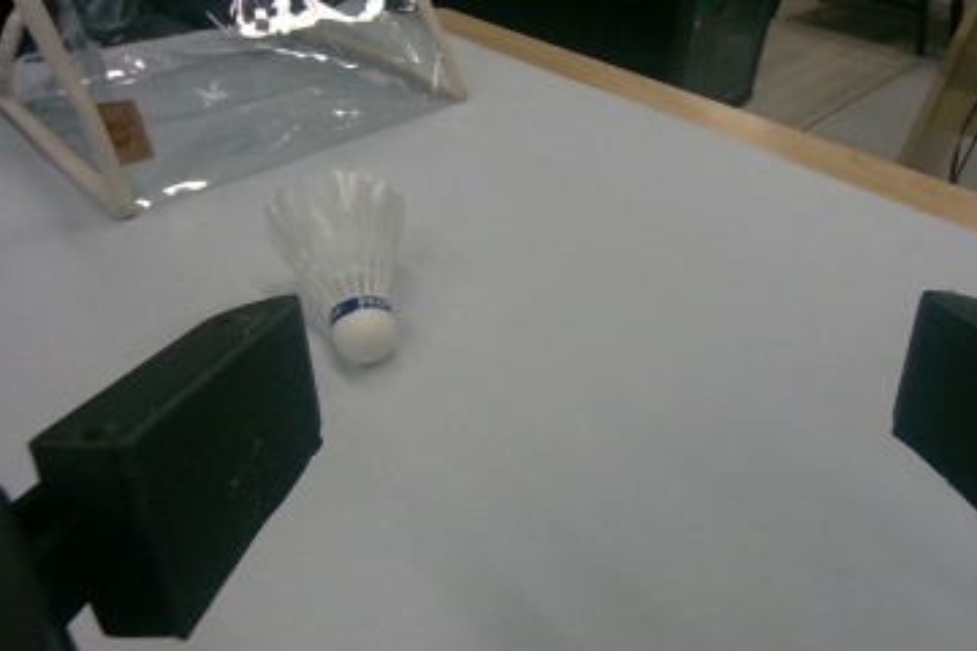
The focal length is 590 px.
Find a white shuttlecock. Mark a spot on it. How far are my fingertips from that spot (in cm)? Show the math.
Where the fingertips would meet: pixel (609, 370), depth ~ 11.2 cm
White shuttlecock: pixel (346, 256), depth ~ 25.1 cm
Forward = object depth - fingertip depth = 25.1 - 11.2 = 13.9 cm
Right of the fingertips ~ -10.1 cm
Down from the fingertips ~ -3.9 cm
Total distance = sqrt(forward**2 + right**2 + down**2) = sqrt(13.9**2 + (-10.1)**2 + (-3.9)**2) = 17.6 cm
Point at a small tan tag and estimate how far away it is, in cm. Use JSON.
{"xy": [120, 131], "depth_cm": 30.8}
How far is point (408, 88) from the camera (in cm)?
46.8
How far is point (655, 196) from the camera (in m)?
0.363
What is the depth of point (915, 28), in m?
2.967
